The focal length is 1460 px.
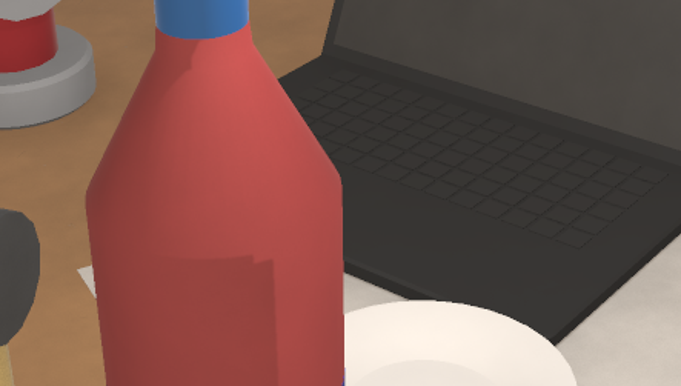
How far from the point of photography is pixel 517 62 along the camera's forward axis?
1.022m

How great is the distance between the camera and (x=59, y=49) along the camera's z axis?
107.6 centimetres

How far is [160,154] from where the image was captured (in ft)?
1.521

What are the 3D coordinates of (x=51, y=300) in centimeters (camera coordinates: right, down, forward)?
(-17.0, 6.3, 85.4)

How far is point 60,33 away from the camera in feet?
3.616

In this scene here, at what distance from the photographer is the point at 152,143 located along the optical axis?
465 mm

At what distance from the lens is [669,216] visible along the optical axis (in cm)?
90.4

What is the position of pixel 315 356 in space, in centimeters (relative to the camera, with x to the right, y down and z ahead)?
(-0.8, 5.6, 50.1)

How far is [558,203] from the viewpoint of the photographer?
0.918m

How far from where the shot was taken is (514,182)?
3.085ft
